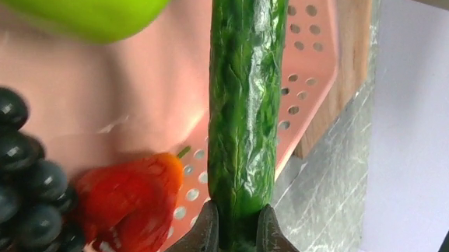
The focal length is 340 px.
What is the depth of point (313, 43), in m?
0.240
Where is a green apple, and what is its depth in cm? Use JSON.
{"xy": [85, 2], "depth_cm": 11.7}
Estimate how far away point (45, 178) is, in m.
0.136
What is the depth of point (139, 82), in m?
0.209
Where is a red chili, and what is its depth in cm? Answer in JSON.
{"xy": [128, 205], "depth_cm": 17.3}
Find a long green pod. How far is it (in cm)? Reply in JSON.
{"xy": [241, 100], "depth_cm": 12.1}
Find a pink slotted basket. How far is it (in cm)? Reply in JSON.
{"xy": [124, 85], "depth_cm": 20.2}
